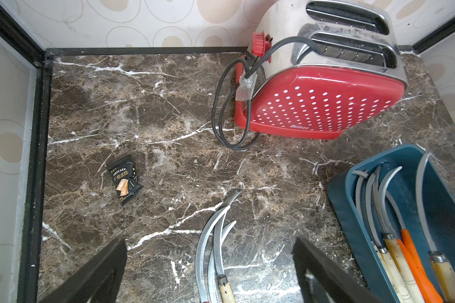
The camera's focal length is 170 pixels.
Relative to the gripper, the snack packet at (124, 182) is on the left.
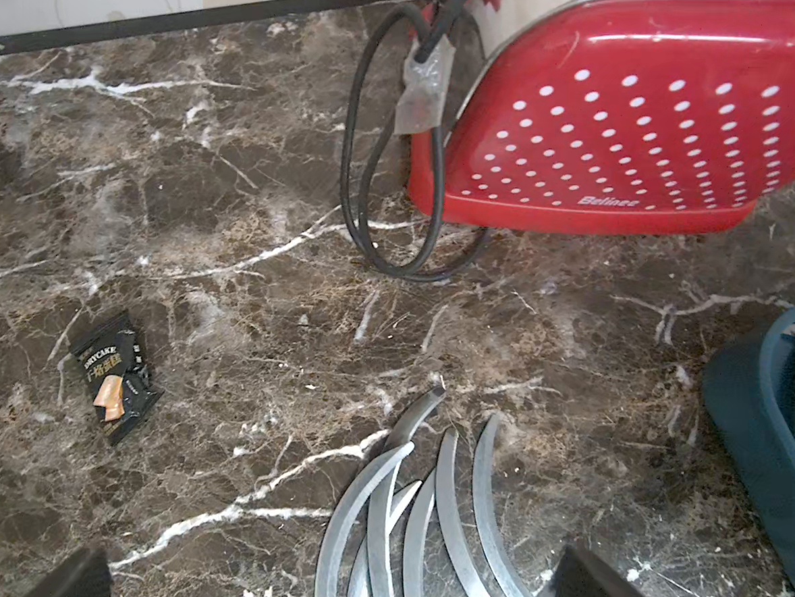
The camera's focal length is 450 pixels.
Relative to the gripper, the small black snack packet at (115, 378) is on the left.
